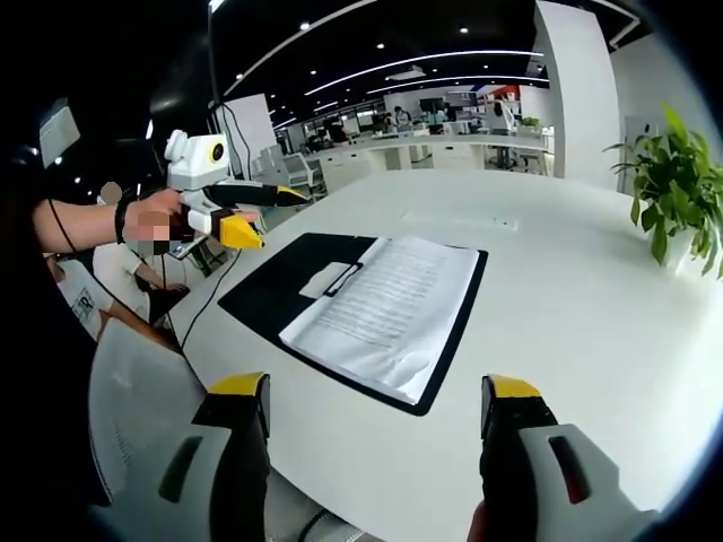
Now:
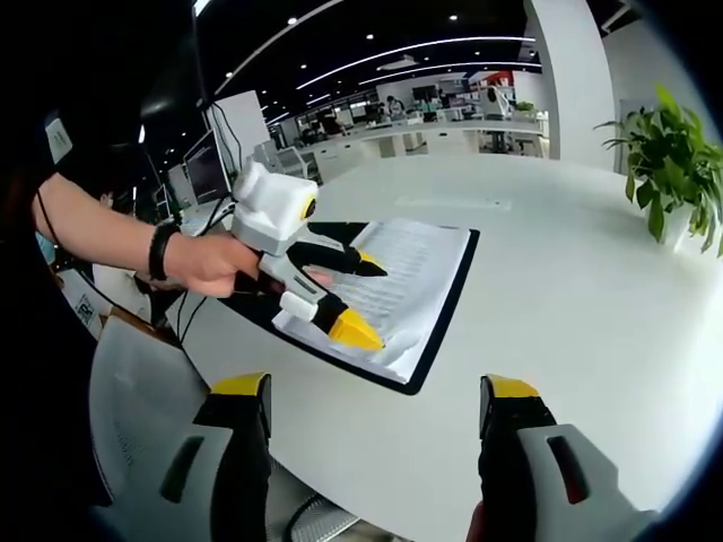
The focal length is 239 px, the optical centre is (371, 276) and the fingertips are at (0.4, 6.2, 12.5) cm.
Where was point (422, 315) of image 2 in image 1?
[432, 336]
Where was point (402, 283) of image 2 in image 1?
[412, 304]
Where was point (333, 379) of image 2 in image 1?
[341, 397]
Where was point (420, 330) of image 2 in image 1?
[430, 352]
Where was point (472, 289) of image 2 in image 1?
[481, 311]
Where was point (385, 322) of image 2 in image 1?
[395, 343]
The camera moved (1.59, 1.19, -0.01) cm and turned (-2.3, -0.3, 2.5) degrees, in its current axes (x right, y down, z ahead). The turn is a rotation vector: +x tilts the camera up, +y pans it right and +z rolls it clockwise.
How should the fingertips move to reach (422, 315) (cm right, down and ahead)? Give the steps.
Match in image 1: (432, 336)
Lens distortion: too large to triangulate
Estimated depth ≈ 27.1 cm
Right of the camera ≈ 6.0 cm
Down from the camera ≈ 4.6 cm
From the fingertips = (right, down, depth) - fingertips = (6.0, 4.6, 27.1) - (0.4, 6.2, 12.5) = (5.6, -1.6, 14.6) cm
Would closing now pinch that exact spot? no
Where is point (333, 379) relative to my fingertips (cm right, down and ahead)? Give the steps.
Match in image 1: (341, 397)
Lens distortion: small
With the camera's turn undone = (341, 397) rotated by (2.3, 0.3, -2.5) degrees = (348, 386)
Parallax in x = 348 - 333 = 15 px
Pixels from centre = 348 - 371 = -23 px
Depth = (focal length · move right - pixels from centre · move ahead) / parallax = (239 · 1.59 - (-23) · (-0.01)) / 15 = (380.01 - 0.23) / 15 = 379.78 / 15 = 25.3 cm
Right of the camera ≈ -4.3 cm
Down from the camera ≈ 11.9 cm
From the fingertips = (right, down, depth) - fingertips = (-4.3, 11.9, 25.3) - (0.4, 6.2, 12.5) = (-4.7, 5.7, 12.8) cm
Would closing now pinch that exact spot? no
